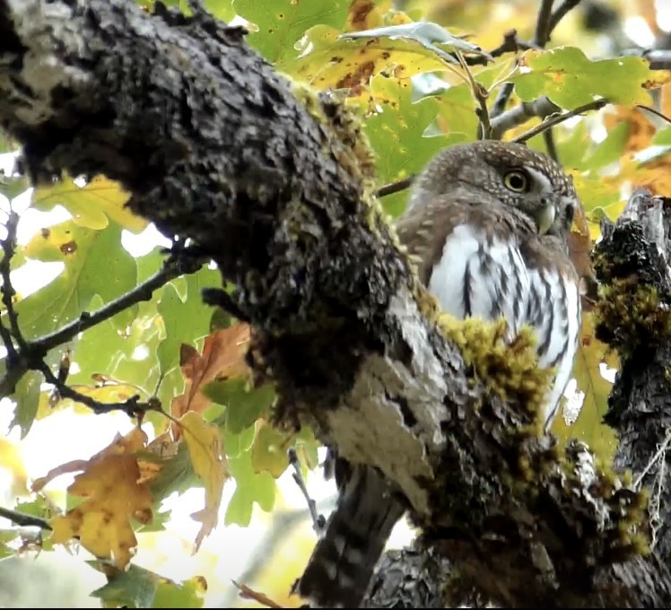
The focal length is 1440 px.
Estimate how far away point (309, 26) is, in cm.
43.7
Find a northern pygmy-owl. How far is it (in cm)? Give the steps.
Location: (470, 274)
Opposite edges: (334, 604), (538, 155)
Size in the image = √((538 - 334)² + (604 - 155)²) = 493 px
Actual size ≈ 16.5 cm
Distance = focal length × actual size / size in the image = 1440 × 16.5 / 493 = 48.2 cm
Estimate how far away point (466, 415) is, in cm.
34.7
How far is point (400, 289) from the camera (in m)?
0.339
